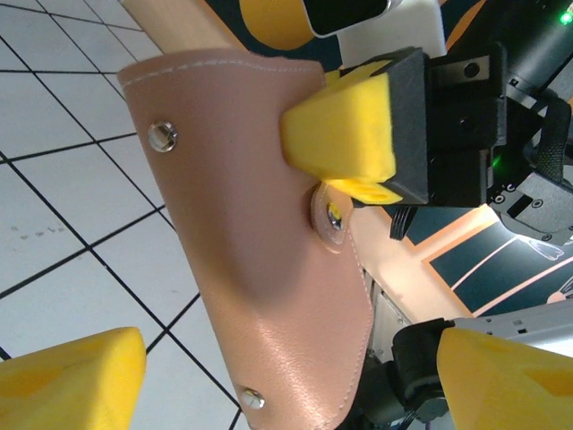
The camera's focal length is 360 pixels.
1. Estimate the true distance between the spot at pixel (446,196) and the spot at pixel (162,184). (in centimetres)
12.5 cm
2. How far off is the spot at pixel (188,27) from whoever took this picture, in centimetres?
66.8 cm
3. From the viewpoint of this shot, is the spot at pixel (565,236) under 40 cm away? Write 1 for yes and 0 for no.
1
